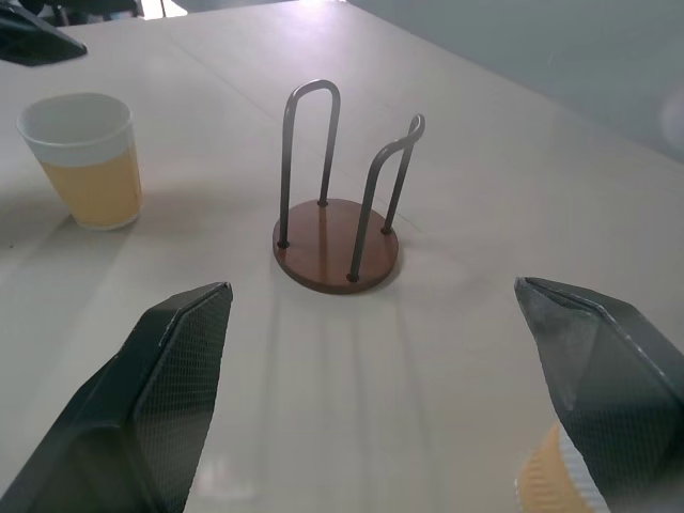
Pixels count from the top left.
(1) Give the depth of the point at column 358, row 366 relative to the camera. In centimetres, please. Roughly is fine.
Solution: About 28 centimetres
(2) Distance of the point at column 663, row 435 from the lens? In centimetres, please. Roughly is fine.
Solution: About 6 centimetres
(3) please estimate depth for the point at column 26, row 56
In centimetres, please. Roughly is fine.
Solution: About 22 centimetres
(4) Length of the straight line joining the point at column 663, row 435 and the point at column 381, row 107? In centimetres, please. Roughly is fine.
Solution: About 54 centimetres
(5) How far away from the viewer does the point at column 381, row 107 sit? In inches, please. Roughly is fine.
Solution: About 22 inches
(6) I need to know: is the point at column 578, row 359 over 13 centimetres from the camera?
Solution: Nope
